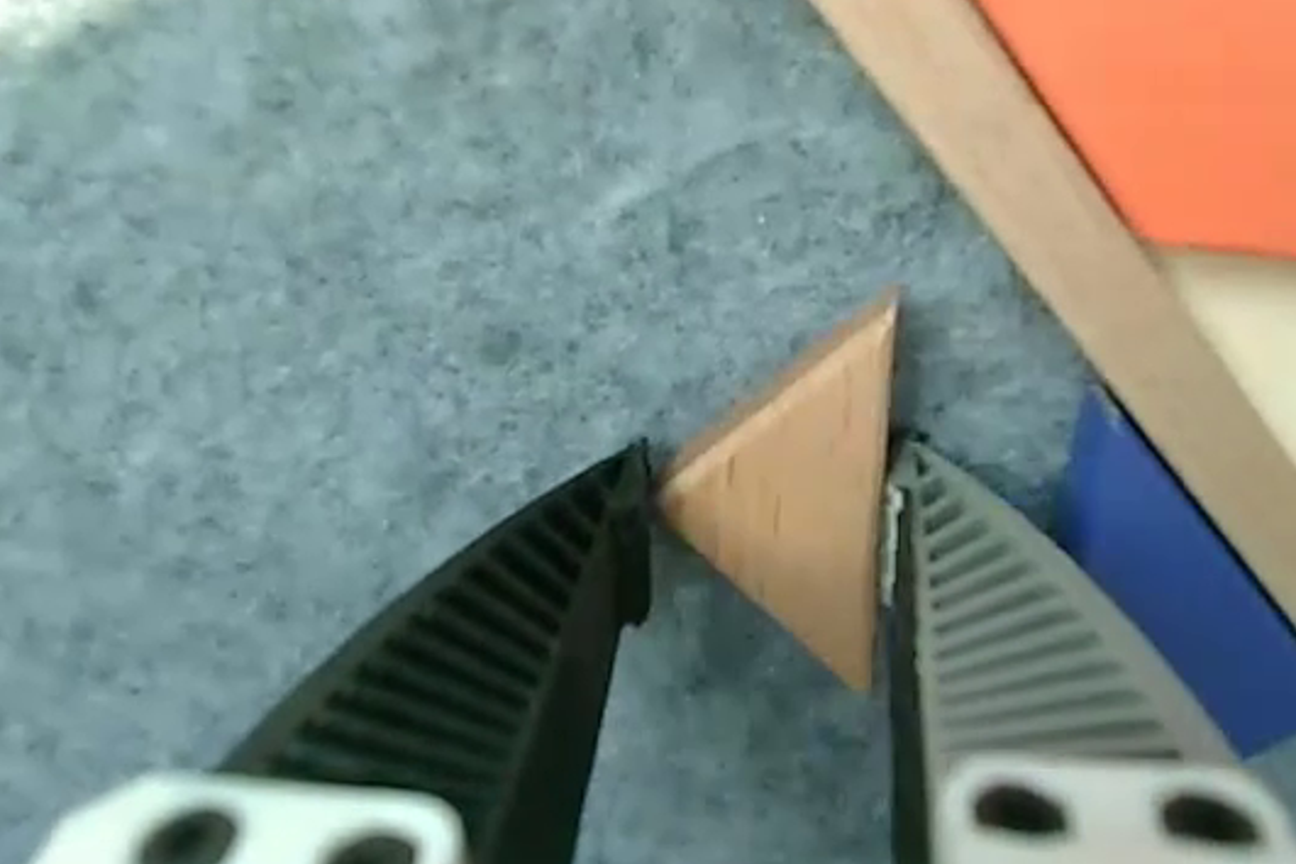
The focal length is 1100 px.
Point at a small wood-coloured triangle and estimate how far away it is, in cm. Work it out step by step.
Position in the image: (794, 479)
Endpoints: (661, 474), (882, 490)
Size in the image = sqrt((882 - 661)^2 + (490 - 474)^2) = 222 px
True size: about 2.3 cm
Depth = focal length * true size / size in the image = 1100 * 2.3 / 222 = 11.4 cm
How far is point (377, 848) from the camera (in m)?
0.072
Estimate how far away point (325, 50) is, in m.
0.104
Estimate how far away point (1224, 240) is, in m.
0.099
